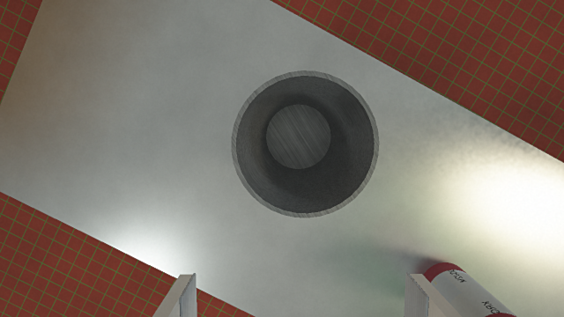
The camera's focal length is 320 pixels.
How far must the fingertips go to be at the cup located at [305, 143]?
[1] 6.7 cm [2] 4.4 cm [3] 10.1 cm [4] 15.3 cm
[4] 15.3 cm

What is the distance that the fingertips are from the surface at [136, 49]?
[1] 12.4 cm [2] 24.3 cm
[2] 24.3 cm

Quick one: is the surface at [220, 68] leftward of the tool tip?
[1] Yes [2] No
[1] Yes

Estimate the left/right move needed to align the gripper with the surface at [514, 207].
[1] left: 20.4 cm [2] right: 20.4 cm
[2] right: 20.4 cm

how much up/down does the arm need to go, in the tool frame, to face the surface at [514, 207] straight on
(in centimeters)
Up: 0.4 cm.

what depth is the surface at [514, 207] at
[1] 29.2 cm [2] 14.3 cm
[1] 29.2 cm

